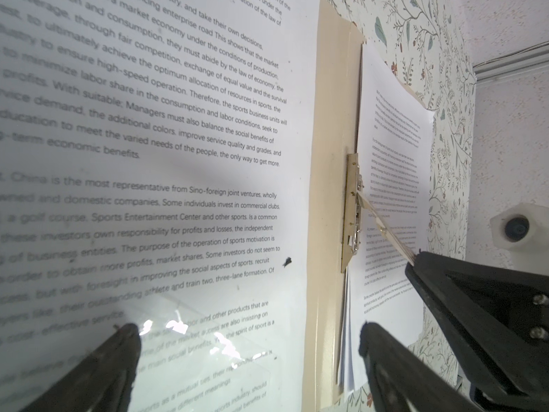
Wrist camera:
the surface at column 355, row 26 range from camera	8.7 in
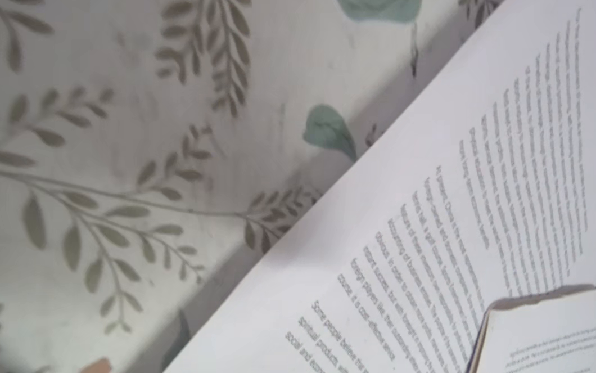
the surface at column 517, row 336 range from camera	8.5 in
